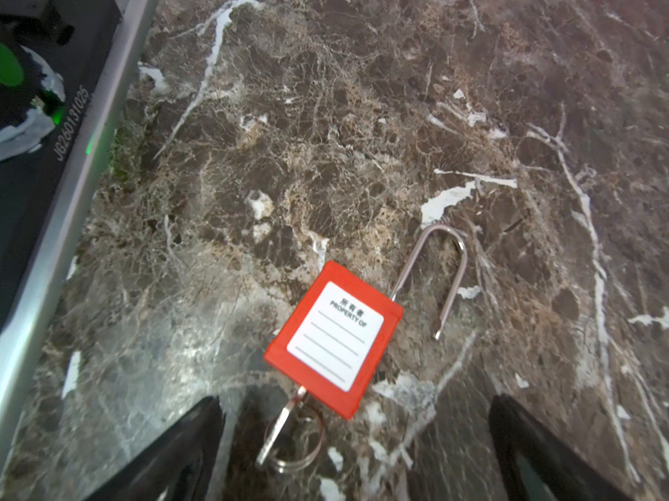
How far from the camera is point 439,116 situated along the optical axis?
0.189 metres

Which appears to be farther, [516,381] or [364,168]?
[364,168]

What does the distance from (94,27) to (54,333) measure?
16.3cm

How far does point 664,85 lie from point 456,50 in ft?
0.664

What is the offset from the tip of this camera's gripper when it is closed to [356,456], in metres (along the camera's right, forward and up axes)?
(0.003, 0.019, -0.027)

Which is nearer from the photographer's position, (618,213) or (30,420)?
(30,420)

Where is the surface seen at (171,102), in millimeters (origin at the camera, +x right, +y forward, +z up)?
(-94, 172, 81)

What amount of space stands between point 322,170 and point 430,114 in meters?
0.089

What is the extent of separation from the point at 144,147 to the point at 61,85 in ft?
0.149

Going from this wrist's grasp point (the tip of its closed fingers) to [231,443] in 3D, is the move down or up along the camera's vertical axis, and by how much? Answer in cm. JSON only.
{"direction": "down", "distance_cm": 1.9}

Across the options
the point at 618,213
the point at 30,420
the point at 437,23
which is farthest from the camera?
the point at 437,23

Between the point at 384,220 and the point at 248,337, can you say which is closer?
the point at 248,337

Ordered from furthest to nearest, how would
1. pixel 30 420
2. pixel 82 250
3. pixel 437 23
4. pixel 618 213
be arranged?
pixel 437 23 → pixel 618 213 → pixel 82 250 → pixel 30 420

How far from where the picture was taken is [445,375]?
12.6 cm

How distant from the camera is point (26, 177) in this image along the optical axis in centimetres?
13.5

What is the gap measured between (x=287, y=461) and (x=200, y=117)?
17.1 centimetres

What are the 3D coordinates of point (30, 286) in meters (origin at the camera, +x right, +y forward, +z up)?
(-0.125, 0.127, -0.014)

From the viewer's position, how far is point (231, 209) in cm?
14.9

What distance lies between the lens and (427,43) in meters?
0.220

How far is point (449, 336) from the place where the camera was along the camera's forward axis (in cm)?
13.3

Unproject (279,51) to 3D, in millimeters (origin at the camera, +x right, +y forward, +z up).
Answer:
(-37, 198, 129)

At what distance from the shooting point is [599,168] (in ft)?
0.610

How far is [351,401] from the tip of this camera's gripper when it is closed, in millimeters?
7

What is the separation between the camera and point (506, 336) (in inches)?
5.31

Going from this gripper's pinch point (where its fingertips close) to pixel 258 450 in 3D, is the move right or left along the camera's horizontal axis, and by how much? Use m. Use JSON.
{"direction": "left", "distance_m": 0.035}

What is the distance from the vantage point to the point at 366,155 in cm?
17.1

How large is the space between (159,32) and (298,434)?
9.43 inches
